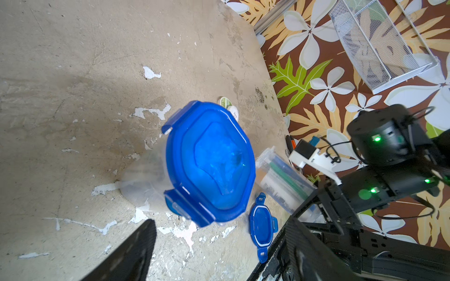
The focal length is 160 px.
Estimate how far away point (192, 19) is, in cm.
39.7
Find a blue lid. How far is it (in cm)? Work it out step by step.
Pixel: (210, 157)
Edges: (206, 102), (211, 222)
Span in the image = sqrt((211 - 206)^2 + (222 - 102)^2) = 120 px
Real span: about 7.7 cm
Depth = focal length * real span / span in the image = 160 * 7.7 / 120 = 10.3 cm
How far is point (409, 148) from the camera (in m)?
0.208
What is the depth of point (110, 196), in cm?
18.4
